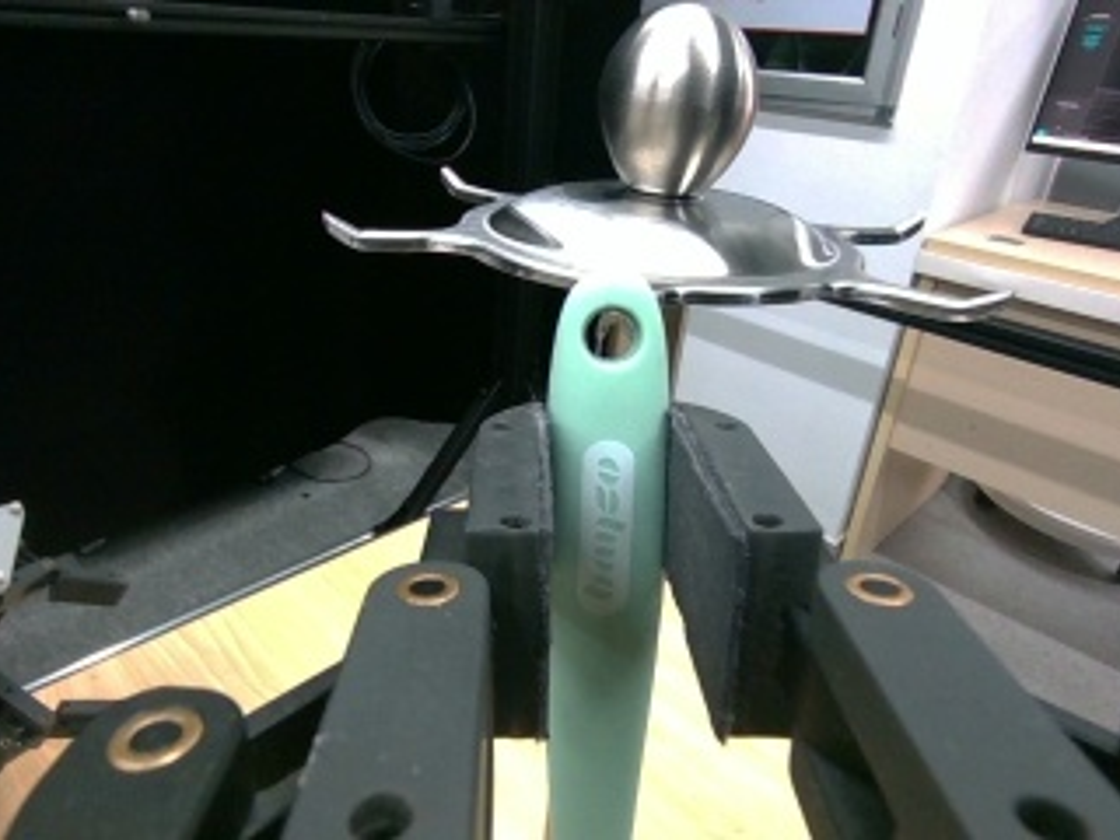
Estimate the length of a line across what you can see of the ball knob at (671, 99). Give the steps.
Actual size ≈ 3.0 cm
Edge pixels: (600, 99), (754, 99)
Size in pixels = 754 − 600 = 154 px
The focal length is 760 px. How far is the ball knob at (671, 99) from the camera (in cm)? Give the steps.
Distance = focal length × actual size ÷ size in pixels = 760 × 3.0 ÷ 154 = 14.8 cm
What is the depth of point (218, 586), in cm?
154.4
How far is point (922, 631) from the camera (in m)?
0.063
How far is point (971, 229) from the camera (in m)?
1.393
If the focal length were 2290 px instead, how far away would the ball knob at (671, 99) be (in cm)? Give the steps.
Distance = focal length × actual size ÷ size in pixels = 2290 × 3.0 ÷ 154 = 44.6 cm
